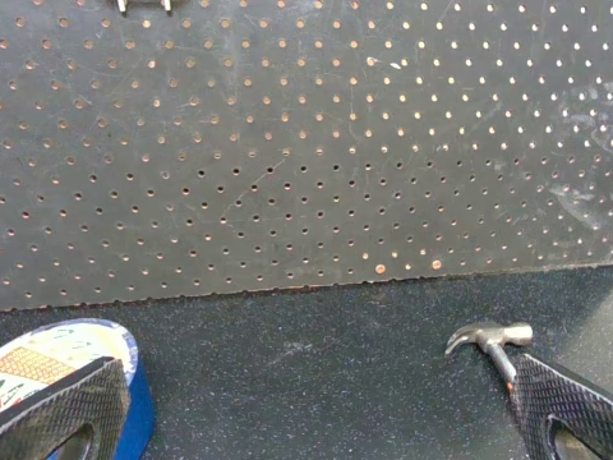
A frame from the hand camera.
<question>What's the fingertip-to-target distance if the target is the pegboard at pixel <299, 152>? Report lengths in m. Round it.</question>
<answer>approximately 0.24 m</answer>
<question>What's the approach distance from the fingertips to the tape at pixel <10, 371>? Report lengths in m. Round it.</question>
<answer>approximately 0.09 m</answer>
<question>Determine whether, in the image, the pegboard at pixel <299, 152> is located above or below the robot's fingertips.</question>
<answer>above</answer>
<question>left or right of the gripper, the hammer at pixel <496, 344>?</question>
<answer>right</answer>
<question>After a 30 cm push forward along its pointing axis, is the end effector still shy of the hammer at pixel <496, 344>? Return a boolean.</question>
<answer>false</answer>
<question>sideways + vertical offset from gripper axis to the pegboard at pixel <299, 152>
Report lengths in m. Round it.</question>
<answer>left: 0.02 m, down: 0.02 m</answer>
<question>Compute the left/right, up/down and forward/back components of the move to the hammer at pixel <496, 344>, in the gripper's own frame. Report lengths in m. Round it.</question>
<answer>right: 0.12 m, down: 0.13 m, forward: 0.15 m</answer>
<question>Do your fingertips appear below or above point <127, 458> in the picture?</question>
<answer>above</answer>
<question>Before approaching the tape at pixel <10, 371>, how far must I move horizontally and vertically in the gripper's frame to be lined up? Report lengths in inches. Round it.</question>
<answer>left: 7 in, down: 4 in</answer>
